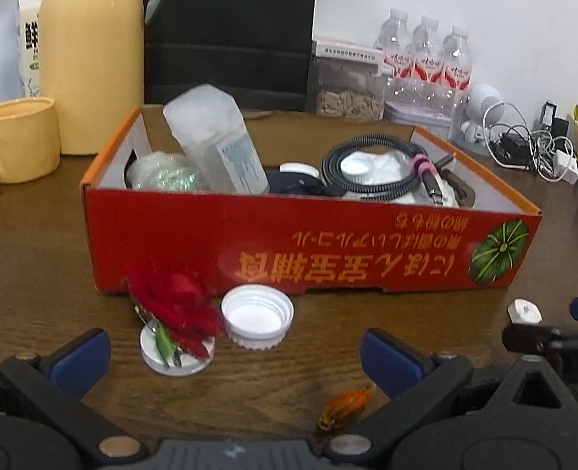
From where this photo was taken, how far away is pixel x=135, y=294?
17.4 centimeters.
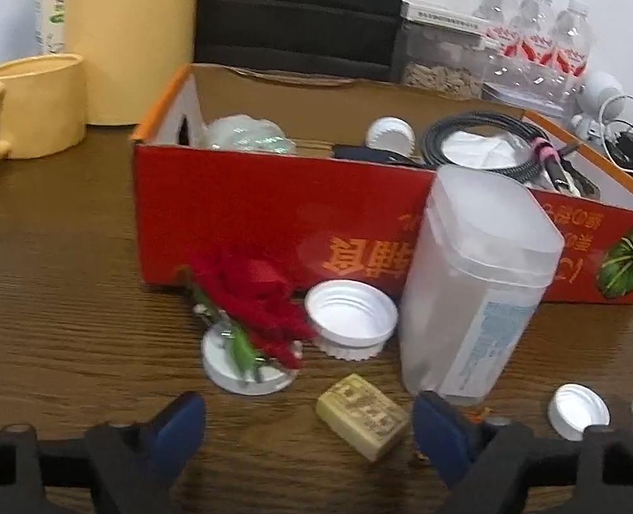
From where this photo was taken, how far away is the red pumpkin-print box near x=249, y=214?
20.1 centimeters.
